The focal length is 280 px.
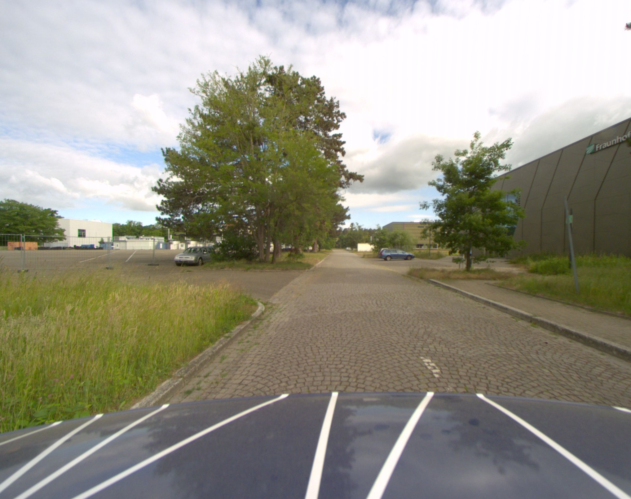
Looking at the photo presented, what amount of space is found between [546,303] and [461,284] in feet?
13.7

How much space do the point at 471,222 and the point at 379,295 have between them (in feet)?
21.1

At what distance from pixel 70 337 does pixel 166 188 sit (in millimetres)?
24483

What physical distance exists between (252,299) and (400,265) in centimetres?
2009

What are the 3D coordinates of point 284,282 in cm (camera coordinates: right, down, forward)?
(-142, 155, 1334)

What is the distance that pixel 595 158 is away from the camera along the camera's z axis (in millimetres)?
19581

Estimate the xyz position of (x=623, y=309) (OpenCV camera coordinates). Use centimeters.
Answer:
(706, 137, 594)

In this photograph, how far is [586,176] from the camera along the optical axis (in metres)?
20.5

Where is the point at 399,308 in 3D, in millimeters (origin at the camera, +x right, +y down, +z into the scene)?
(2286, 1607, 7486)

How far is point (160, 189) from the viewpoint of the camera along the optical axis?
24.9m

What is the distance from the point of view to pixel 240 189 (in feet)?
65.9

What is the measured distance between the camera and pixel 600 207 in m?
19.3

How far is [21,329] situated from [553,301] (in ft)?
35.4

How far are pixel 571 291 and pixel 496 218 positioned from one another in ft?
20.5

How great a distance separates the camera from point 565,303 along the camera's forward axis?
23.3ft

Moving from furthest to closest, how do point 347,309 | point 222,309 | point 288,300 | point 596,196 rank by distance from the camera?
point 596,196 → point 288,300 → point 347,309 → point 222,309

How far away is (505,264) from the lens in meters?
23.6

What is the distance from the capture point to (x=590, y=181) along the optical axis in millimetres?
20106

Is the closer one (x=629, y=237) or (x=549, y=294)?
(x=549, y=294)

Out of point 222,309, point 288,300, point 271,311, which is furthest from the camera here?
point 288,300

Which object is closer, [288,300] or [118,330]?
[118,330]

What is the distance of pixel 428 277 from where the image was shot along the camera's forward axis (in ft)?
45.4

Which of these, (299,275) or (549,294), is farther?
(299,275)
